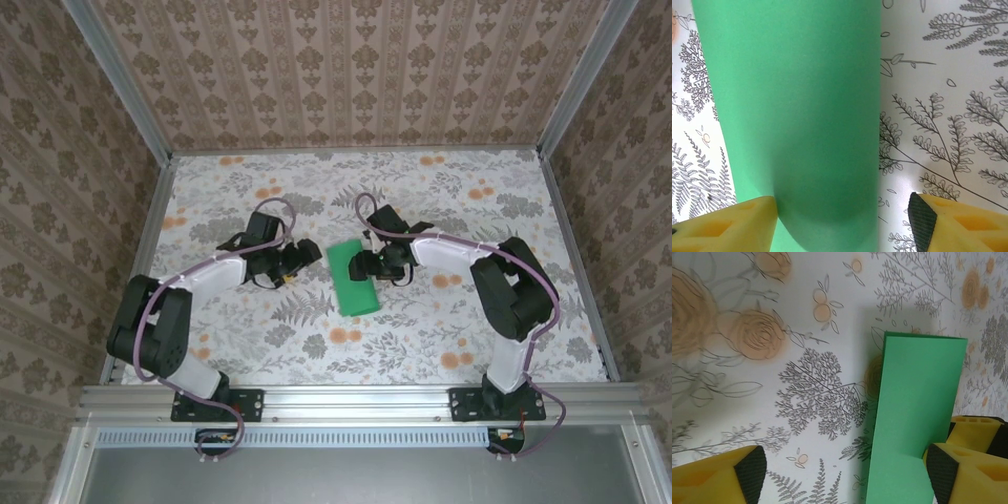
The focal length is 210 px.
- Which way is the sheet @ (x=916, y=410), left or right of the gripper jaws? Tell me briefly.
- For the sheet @ (x=916, y=410), it's right.
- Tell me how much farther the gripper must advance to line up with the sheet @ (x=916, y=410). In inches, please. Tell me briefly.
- The sheet @ (x=916, y=410): 2.5 inches.
